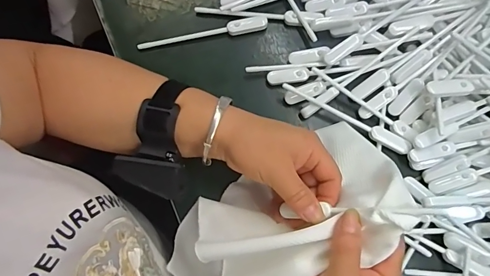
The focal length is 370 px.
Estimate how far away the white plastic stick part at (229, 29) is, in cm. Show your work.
Edge pixels: (137, 46), (268, 21)
Physical size ≈ 14.5 cm
Size in pixels = sqrt((268 - 137)^2 + (46 - 21)^2) = 133 px
Depth = focal length * physical size / size in pixels = 370 * 14.5 / 133 = 40.3 cm
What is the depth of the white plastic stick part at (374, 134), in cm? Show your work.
Edge pixels: (284, 84), (410, 150)
Physical size ≈ 14.5 cm
Size in pixels = sqrt((410 - 284)^2 + (150 - 84)^2) = 142 px
Depth = focal length * physical size / size in pixels = 370 * 14.5 / 142 = 37.8 cm
